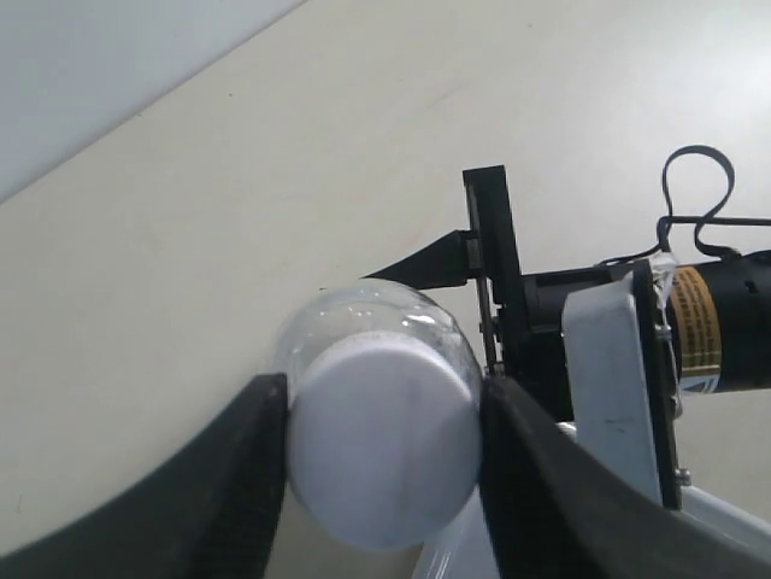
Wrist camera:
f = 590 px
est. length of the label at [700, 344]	0.05 m
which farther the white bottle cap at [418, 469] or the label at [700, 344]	the label
